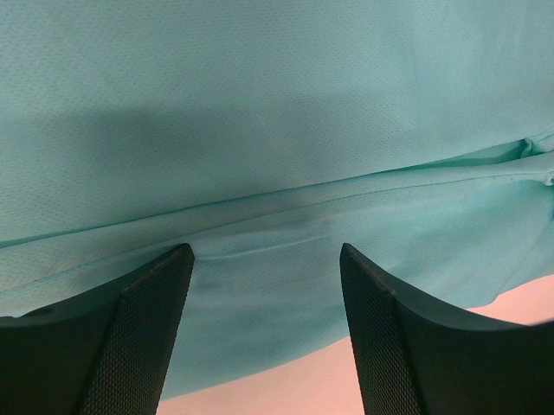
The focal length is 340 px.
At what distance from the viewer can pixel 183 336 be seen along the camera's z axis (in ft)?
0.537

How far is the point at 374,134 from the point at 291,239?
61mm

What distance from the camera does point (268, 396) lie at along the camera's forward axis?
206 millimetres

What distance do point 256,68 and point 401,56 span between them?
0.064 meters

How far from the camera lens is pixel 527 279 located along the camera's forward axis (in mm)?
246

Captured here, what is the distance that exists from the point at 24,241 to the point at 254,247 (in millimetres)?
89

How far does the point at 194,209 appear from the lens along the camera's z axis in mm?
139

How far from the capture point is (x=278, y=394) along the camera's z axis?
0.209 meters

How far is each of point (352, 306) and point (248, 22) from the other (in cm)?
10.7

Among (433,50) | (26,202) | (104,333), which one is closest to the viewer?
(104,333)

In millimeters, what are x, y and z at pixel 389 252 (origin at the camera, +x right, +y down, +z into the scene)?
(62, 23, 186)

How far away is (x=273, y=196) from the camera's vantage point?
5.85 inches

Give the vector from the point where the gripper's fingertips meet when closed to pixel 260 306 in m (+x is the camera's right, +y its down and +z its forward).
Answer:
(-0.002, 0.032, 0.023)

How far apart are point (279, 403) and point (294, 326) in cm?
6.4

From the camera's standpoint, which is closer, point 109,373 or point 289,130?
point 109,373

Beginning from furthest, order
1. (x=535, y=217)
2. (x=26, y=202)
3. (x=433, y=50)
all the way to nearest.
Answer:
(x=535, y=217)
(x=433, y=50)
(x=26, y=202)

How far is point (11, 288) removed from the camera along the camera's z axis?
0.410 ft

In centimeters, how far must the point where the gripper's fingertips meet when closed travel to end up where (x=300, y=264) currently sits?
2.9

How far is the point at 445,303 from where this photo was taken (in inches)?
3.23

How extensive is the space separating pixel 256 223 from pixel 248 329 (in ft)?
0.201

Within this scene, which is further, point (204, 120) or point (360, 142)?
point (360, 142)

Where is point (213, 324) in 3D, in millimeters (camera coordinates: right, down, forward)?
(-31, 56, 167)

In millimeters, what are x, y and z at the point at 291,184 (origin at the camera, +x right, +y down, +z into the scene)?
(6, -11, 149)

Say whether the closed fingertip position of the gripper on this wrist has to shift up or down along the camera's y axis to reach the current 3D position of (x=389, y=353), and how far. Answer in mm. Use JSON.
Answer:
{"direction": "down", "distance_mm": 18}

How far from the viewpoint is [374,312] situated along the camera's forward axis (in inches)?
3.69

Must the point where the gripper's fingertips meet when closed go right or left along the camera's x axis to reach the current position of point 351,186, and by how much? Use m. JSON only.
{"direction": "right", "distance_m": 0.041}

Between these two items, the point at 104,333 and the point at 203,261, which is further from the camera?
the point at 203,261
